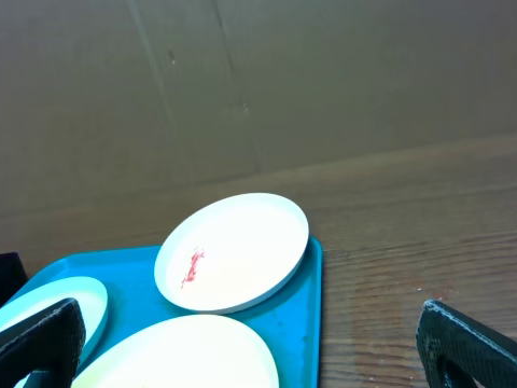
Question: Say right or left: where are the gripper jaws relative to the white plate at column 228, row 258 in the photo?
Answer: right

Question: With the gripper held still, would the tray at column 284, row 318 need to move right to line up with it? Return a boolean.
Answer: False

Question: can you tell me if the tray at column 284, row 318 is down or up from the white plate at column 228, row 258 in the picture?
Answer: down

